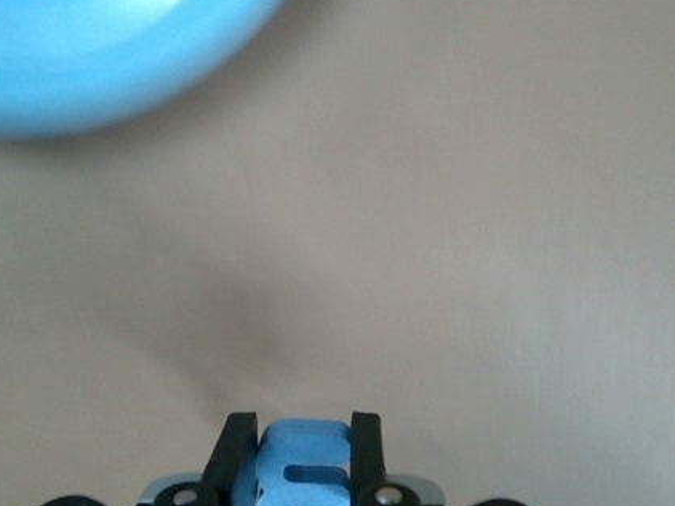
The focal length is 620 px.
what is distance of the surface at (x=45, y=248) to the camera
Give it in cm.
20.0 centimetres.
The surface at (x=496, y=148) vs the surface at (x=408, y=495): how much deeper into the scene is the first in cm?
8.2 centimetres.
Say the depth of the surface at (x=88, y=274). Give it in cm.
20.2 centimetres.
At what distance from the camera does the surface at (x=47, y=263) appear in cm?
20.1 centimetres.
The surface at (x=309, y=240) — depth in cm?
20.3 centimetres.
